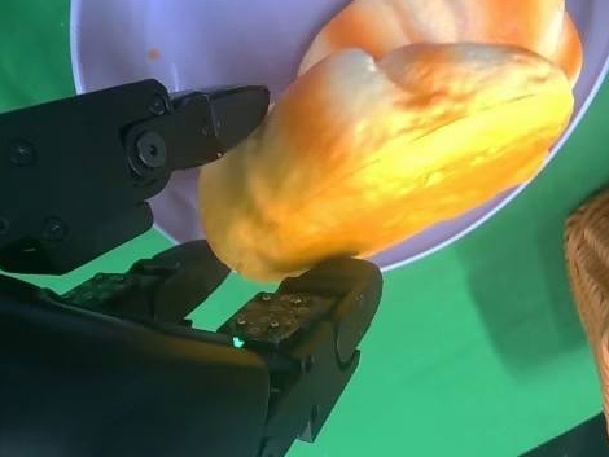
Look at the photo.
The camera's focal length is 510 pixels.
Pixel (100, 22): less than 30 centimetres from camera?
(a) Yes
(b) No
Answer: (a)
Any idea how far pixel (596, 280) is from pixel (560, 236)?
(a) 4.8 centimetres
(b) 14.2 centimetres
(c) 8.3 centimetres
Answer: (a)
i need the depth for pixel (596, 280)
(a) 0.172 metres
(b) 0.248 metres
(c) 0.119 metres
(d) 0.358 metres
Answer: (b)
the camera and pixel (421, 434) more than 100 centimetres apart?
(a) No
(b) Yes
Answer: (a)
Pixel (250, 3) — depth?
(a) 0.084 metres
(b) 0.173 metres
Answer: (b)
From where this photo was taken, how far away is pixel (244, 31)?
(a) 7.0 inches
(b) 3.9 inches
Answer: (a)
